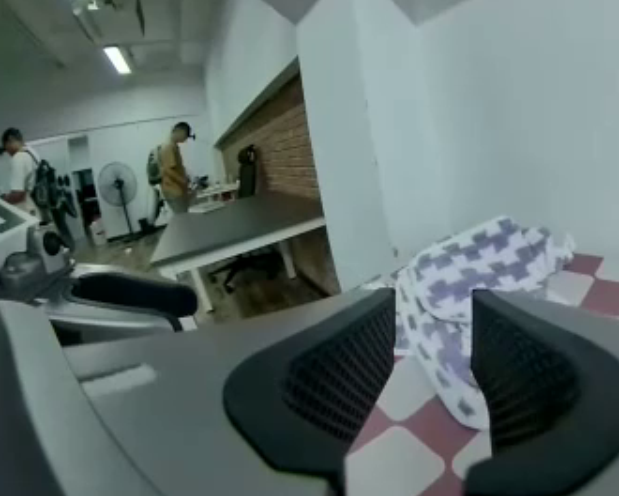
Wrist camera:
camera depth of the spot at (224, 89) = 115.5 in
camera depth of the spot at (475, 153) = 21.4 in
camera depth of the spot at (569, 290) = 12.4 in
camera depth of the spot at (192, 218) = 75.9 in
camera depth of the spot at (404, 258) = 28.0 in
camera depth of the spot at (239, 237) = 48.7 in
